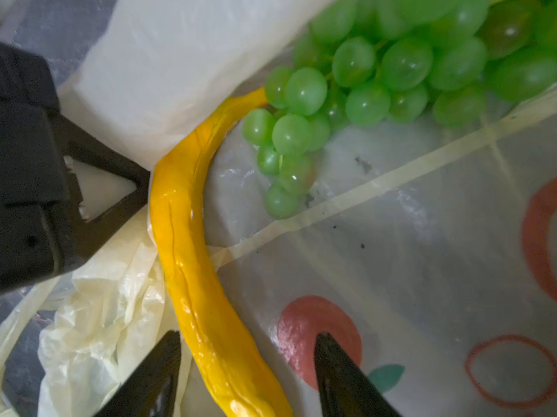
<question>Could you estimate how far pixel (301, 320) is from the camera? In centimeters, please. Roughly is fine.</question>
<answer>13 cm</answer>
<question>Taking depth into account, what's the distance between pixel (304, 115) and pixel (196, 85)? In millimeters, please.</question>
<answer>46 mm</answer>
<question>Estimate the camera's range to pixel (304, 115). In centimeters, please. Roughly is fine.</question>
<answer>10 cm</answer>
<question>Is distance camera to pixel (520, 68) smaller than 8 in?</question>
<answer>yes</answer>
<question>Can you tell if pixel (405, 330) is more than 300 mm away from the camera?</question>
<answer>no</answer>
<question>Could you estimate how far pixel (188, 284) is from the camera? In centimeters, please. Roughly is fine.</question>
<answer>11 cm</answer>
